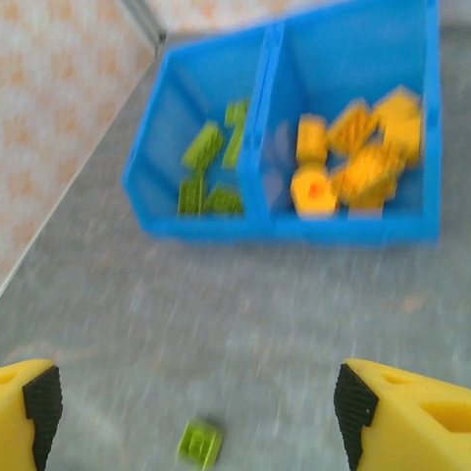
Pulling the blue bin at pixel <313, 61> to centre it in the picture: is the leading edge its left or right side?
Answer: Left.
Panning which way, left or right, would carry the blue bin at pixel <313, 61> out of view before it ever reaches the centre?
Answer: Left.
